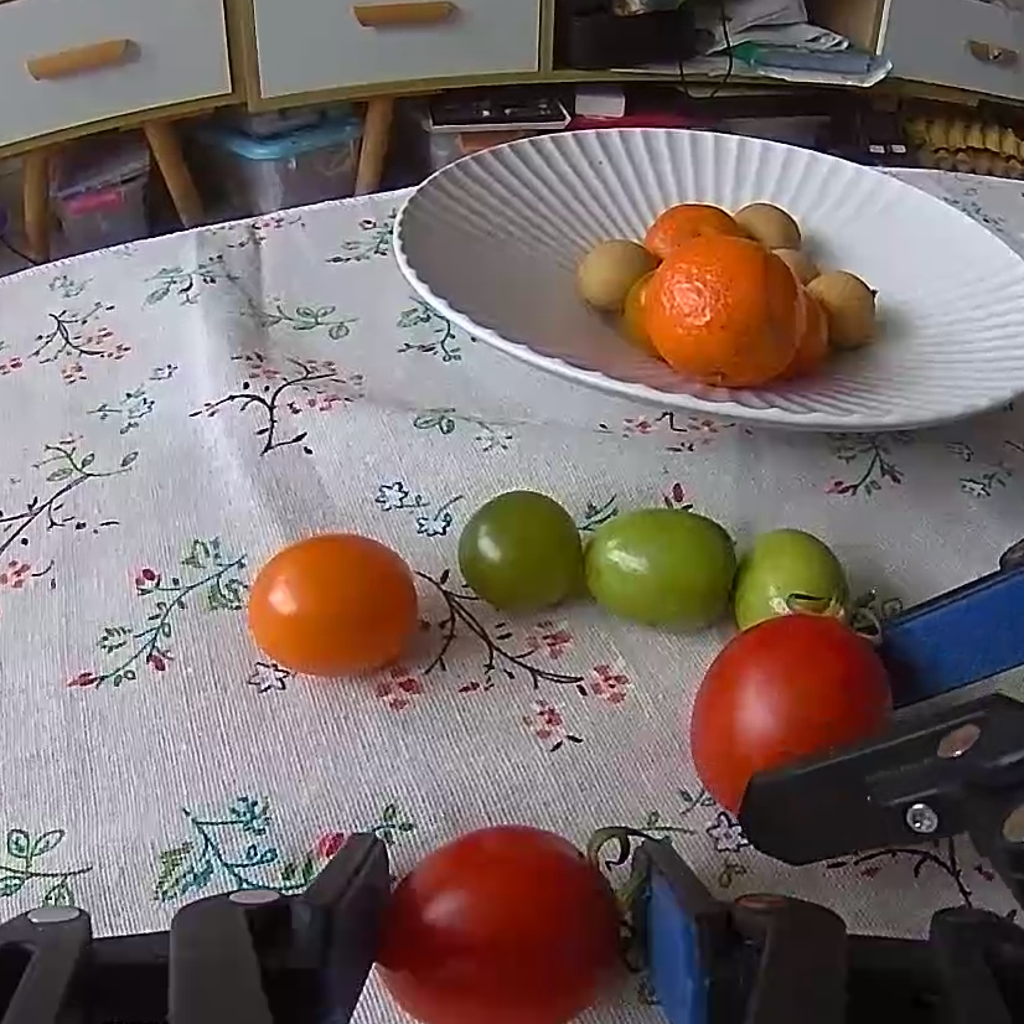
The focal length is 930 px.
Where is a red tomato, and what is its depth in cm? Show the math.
Position in the image: (505, 925)
Edge pixels: (383, 933), (617, 933)
Apparent size = 617 - 383 = 234 px
Real size ≈ 3.6 cm
Distance = focal length * real size / apparent size = 930 * 3.6 / 234 = 14.3 cm
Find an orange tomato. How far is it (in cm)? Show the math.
Position in the image: (332, 606)
Edge pixels: (248, 604), (417, 604)
Apparent size = 417 - 248 = 169 px
Real size ≈ 3.5 cm
Distance = focal length * real size / apparent size = 930 * 3.5 / 169 = 19.3 cm
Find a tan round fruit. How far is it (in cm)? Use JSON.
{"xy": [614, 264], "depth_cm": 26.8}
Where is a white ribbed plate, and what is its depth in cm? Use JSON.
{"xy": [497, 231], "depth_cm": 28.7}
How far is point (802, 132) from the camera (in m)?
1.218
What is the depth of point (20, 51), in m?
0.790
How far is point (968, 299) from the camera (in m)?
0.265
